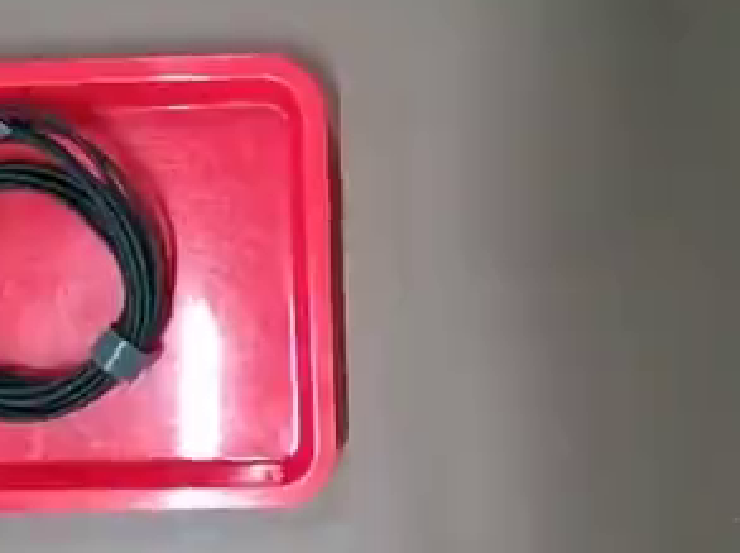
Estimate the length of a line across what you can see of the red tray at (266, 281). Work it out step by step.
Real size ≈ 26.5 cm
Edges: (45, 62), (56, 509)
Size in the image = √((56 − 45)² + (509 − 62)²) = 447 px
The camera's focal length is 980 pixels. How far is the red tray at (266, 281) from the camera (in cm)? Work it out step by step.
Distance from the camera = focal length × real size / size in the image = 980 × 26.5 / 447 = 58.1 cm
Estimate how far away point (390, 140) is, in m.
0.583
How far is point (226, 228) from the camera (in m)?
0.595
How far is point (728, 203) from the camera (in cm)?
58.5
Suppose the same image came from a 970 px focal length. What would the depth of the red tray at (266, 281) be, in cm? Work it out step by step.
Distance from the camera = focal length × real size / size in the image = 970 × 26.5 / 447 = 57.5 cm
